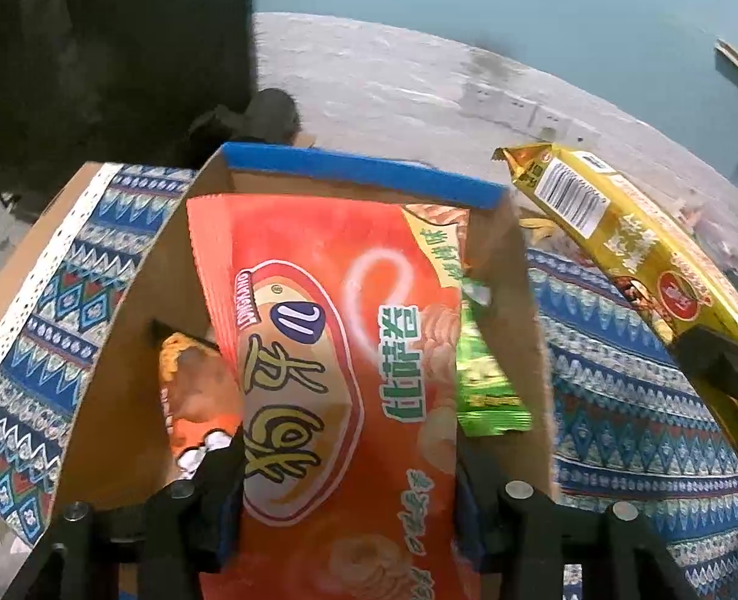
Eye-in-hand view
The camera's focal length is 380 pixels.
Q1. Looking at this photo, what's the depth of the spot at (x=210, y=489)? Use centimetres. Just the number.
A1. 7.2

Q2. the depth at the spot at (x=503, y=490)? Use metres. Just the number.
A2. 0.075

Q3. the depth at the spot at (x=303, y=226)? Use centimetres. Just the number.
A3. 11.5

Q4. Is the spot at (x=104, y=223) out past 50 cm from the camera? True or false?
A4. false

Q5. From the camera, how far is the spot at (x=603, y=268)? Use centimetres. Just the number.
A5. 13.2

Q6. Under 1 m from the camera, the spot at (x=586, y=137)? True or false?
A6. true

